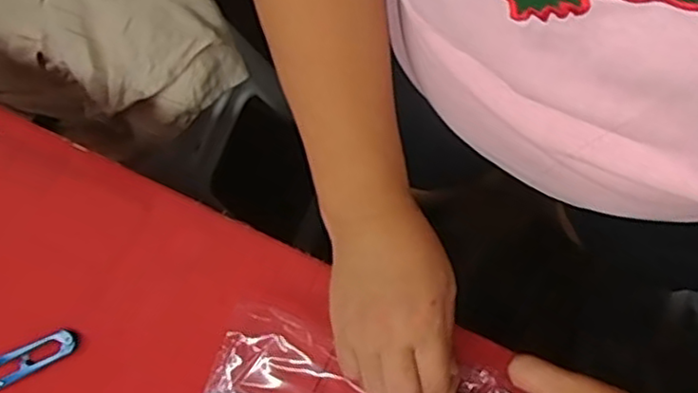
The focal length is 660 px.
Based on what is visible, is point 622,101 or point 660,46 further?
point 622,101

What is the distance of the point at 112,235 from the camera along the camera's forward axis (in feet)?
1.794

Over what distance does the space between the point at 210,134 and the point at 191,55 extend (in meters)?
0.100

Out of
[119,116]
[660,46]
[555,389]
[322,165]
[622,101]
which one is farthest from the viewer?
[119,116]

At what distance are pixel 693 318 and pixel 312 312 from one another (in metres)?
0.643

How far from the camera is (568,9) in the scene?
0.242 meters

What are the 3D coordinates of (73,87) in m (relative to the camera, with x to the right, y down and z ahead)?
(-0.315, -0.123, 0.827)

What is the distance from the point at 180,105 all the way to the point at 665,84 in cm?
65.0

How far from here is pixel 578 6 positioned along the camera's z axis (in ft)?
0.784

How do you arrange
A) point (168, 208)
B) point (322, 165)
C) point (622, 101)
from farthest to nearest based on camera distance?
1. point (168, 208)
2. point (322, 165)
3. point (622, 101)

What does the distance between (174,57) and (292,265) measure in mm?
385

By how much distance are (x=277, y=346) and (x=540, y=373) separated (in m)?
0.197

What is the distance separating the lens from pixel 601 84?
0.884ft

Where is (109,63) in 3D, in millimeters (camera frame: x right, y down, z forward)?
(-265, -147, 799)

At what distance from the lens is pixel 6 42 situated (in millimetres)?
838

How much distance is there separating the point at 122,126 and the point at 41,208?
257 millimetres

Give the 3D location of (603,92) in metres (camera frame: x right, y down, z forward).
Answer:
(0.108, -0.044, 0.273)

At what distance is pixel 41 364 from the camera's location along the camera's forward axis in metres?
0.518

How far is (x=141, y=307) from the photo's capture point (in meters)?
0.537

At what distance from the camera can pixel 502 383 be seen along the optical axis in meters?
0.458

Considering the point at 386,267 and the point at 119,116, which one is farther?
the point at 119,116

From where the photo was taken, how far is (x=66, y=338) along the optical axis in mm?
518

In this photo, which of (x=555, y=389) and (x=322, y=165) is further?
(x=322, y=165)
